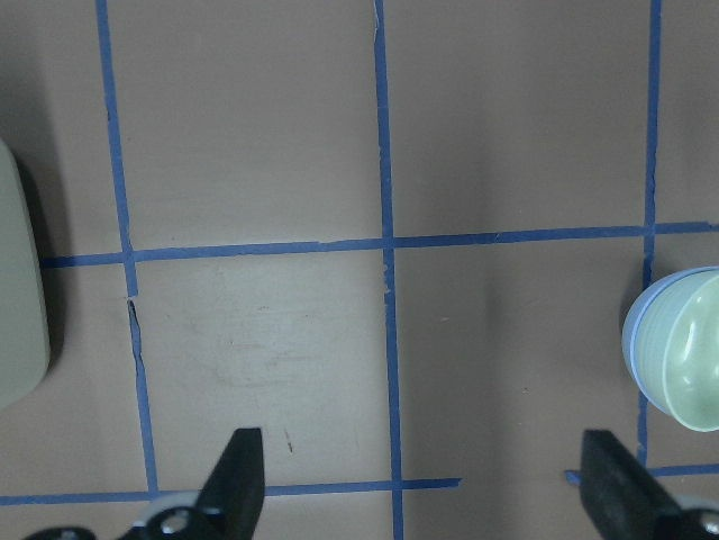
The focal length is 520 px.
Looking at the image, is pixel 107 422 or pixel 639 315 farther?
pixel 107 422

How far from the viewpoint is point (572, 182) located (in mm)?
473

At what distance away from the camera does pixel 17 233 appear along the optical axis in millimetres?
449

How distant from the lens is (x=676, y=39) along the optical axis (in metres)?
0.453

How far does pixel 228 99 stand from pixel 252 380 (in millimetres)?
264

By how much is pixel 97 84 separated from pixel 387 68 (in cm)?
26.1

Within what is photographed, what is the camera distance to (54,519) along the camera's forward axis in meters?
0.533

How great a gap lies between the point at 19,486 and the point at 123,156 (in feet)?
1.164

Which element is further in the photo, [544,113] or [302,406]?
[302,406]

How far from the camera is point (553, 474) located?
0.516m

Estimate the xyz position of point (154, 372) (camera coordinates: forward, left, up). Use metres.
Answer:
(0.507, 0.205, -0.101)

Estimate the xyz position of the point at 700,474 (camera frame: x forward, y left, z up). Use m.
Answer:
(0.515, -0.335, -0.204)

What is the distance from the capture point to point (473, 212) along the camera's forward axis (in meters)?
0.479

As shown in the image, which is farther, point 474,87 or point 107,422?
point 107,422

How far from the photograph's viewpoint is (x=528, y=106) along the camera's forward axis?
0.464 meters

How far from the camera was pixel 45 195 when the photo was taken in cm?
48.3

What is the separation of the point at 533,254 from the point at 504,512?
262mm

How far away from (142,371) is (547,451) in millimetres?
406

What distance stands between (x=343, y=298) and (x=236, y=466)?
367 mm

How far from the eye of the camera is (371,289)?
0.491 m

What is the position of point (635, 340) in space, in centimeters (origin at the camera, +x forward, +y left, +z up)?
(45.4, -23.7, -6.2)
